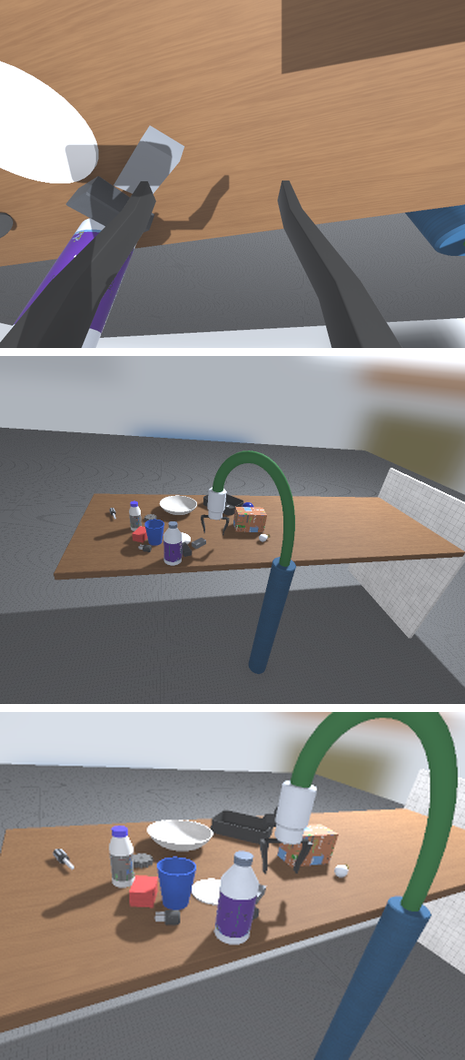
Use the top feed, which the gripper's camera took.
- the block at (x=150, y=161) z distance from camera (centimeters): 14
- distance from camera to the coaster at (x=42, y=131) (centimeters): 14
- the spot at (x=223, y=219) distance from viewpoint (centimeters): 22
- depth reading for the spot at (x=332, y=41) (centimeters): 11
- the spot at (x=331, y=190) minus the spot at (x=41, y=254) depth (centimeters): -8
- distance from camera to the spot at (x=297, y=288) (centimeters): 217
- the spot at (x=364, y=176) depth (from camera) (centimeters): 18
